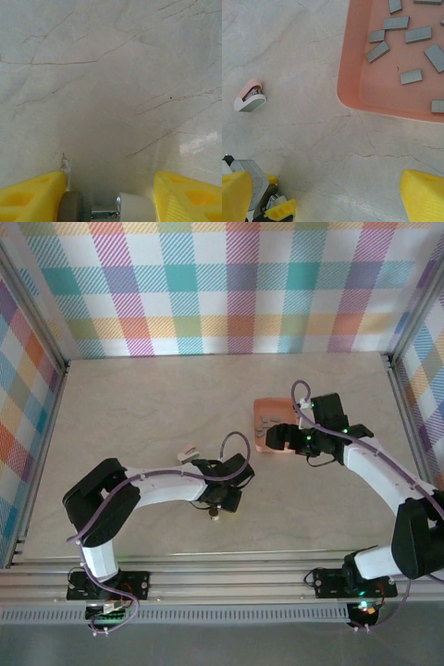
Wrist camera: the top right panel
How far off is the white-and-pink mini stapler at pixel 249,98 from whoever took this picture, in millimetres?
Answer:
308 mm
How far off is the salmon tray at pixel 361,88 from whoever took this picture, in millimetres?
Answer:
222 mm
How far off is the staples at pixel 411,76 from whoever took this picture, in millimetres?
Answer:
186 mm
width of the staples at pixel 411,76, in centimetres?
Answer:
1.3 cm
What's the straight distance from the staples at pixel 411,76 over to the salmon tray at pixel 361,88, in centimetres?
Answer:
5.7 cm
